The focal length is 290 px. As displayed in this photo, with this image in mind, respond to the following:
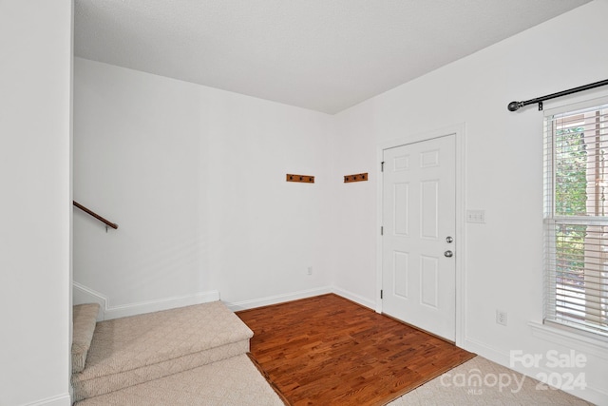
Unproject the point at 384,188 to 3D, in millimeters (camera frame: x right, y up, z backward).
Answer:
(984, 175, -3510)

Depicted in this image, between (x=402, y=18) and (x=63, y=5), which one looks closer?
(x=63, y=5)

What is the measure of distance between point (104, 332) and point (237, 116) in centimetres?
260

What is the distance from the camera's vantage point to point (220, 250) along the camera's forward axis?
342 centimetres

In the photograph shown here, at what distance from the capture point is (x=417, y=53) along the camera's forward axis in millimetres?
2605

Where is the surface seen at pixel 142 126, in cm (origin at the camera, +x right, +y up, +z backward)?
(-169, 80, -300)

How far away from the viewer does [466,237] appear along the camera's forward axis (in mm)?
2646

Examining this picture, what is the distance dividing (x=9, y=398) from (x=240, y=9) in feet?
9.26

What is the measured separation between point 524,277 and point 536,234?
1.15ft

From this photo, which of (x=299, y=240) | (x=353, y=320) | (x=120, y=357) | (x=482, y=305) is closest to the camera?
(x=120, y=357)

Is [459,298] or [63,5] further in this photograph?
[459,298]

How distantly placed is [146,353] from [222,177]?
194 cm

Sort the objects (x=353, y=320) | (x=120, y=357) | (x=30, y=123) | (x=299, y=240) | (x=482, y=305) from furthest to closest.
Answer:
1. (x=299, y=240)
2. (x=353, y=320)
3. (x=482, y=305)
4. (x=120, y=357)
5. (x=30, y=123)

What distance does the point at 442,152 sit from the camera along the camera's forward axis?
2.87 meters

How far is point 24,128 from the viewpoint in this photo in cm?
170

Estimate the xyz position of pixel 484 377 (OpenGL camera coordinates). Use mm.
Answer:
(1376, -1329, -2189)

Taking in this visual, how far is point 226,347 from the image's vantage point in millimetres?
2438

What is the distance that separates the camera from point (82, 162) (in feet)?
8.91

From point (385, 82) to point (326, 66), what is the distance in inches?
30.7

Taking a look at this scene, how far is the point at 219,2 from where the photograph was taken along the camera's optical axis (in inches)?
77.6

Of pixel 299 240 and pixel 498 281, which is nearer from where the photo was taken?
pixel 498 281

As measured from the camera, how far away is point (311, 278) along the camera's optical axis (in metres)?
4.12

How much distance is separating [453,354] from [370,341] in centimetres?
72
